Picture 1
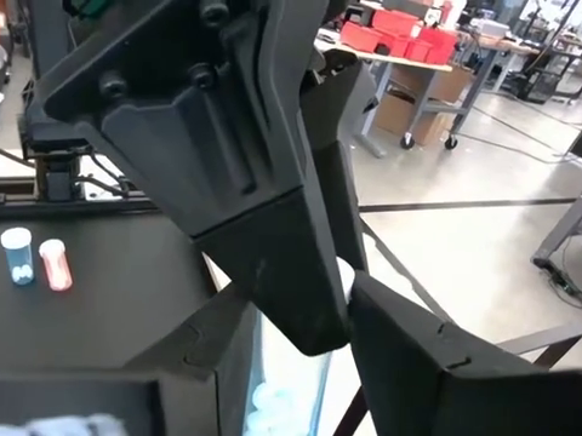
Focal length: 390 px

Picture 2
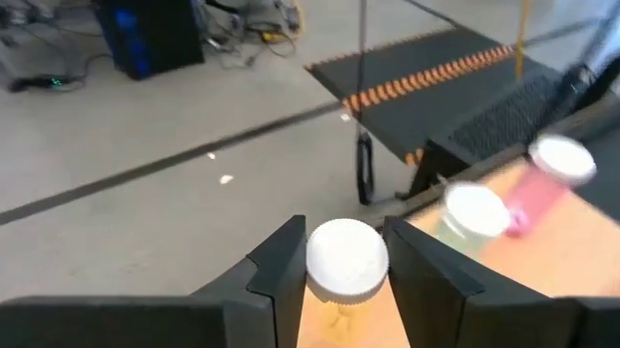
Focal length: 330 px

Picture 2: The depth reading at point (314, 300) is 0.17 m.
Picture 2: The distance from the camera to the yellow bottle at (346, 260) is 0.09 m.
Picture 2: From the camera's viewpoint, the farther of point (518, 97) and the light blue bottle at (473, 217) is point (518, 97).
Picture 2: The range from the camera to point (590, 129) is 0.33 m.
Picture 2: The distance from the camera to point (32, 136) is 1.60 m.
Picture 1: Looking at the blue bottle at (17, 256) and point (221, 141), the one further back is the blue bottle at (17, 256).
